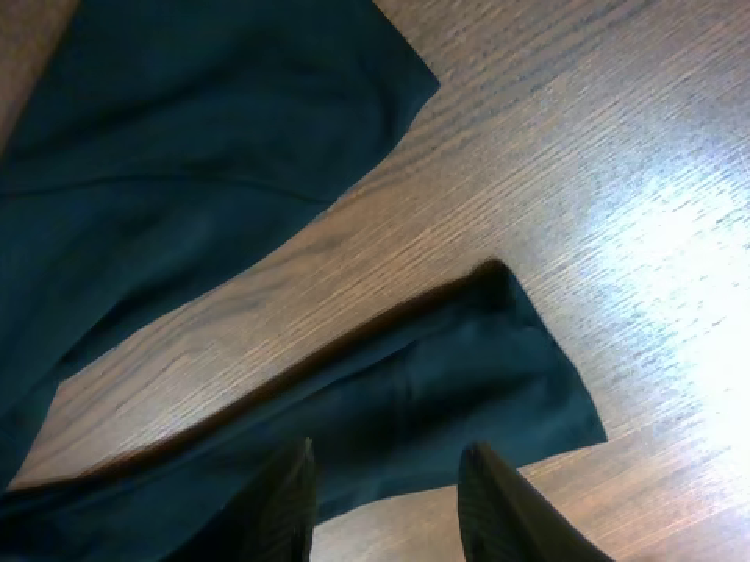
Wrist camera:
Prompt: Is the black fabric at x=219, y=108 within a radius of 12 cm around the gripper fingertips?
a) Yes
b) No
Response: b) No

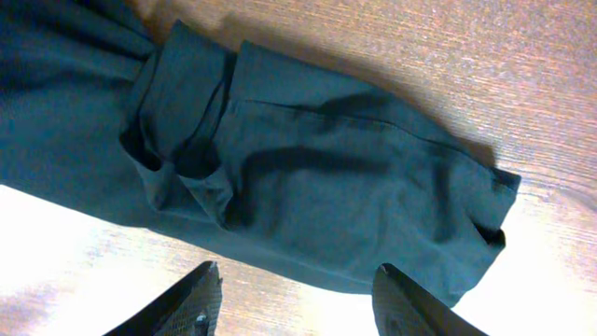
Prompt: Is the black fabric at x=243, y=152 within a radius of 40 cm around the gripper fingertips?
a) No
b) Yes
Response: b) Yes

